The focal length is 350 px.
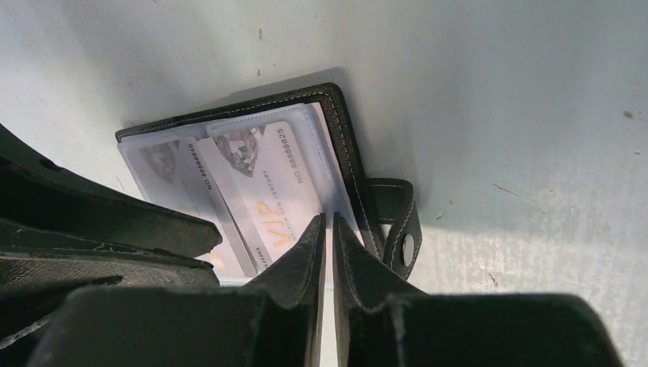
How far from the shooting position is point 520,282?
5.11 inches

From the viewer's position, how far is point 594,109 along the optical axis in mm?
93

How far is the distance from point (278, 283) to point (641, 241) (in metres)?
0.110

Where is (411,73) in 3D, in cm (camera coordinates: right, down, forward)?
(2.9, -3.6, 11.3)

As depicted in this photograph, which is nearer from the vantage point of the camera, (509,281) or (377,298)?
(377,298)

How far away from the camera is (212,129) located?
6.19 inches

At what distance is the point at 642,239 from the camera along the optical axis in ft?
0.335

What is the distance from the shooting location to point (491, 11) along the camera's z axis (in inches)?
3.72

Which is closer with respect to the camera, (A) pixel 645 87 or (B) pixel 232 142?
(A) pixel 645 87

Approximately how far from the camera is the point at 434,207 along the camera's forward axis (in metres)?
0.133

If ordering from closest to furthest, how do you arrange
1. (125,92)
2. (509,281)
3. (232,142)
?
(509,281) → (232,142) → (125,92)

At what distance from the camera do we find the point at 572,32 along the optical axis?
0.288 ft

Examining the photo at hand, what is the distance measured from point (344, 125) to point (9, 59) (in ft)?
0.854

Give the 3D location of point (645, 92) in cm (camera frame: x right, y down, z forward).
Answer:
(8.2, -2.3, 8.6)

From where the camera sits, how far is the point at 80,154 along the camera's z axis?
0.260 m

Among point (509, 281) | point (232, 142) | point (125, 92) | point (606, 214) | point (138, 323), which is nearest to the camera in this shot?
point (138, 323)

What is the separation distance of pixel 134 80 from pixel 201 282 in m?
0.116

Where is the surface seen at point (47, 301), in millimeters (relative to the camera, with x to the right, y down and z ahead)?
(-100, 43, 126)

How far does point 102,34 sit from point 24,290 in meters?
0.130

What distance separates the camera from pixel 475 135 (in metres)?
0.113

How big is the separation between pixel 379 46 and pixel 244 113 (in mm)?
65

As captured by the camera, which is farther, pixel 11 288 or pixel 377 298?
pixel 11 288

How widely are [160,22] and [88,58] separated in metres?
0.073
